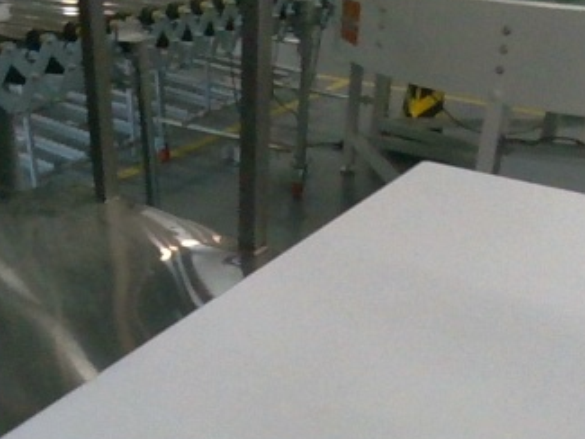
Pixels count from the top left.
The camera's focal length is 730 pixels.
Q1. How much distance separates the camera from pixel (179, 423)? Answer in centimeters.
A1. 49

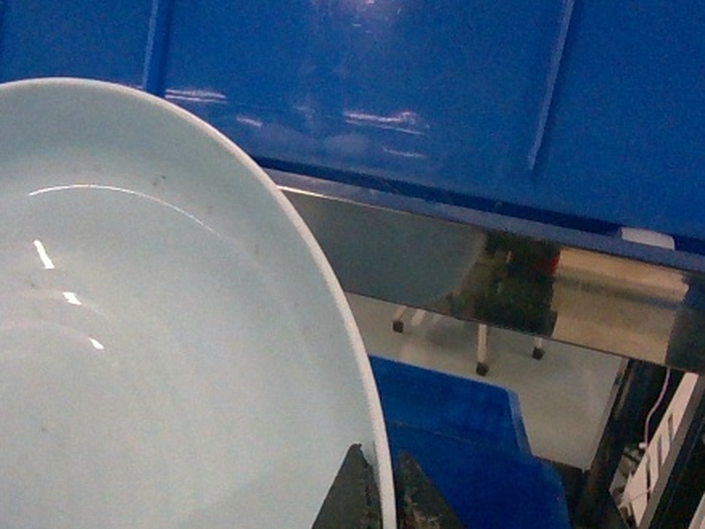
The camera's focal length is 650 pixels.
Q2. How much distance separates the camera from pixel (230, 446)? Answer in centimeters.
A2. 11

